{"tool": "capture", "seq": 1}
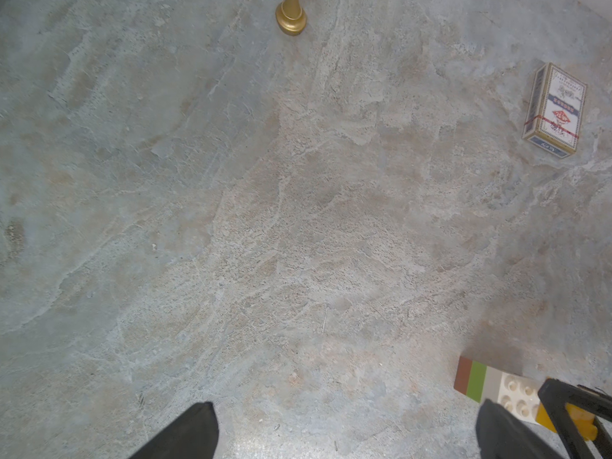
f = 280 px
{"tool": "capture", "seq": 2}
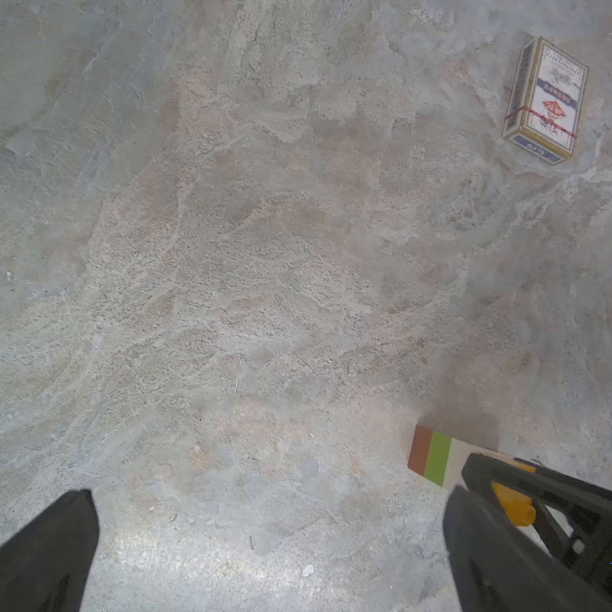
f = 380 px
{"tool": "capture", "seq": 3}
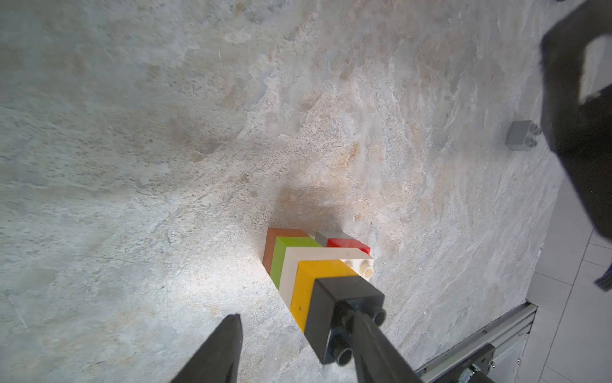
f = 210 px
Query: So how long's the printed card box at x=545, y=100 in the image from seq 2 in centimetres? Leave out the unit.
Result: 9.1
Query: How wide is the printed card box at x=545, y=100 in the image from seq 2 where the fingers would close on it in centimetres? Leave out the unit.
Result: 6.4
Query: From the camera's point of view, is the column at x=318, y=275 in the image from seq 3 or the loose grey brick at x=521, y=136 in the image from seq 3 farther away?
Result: loose grey brick
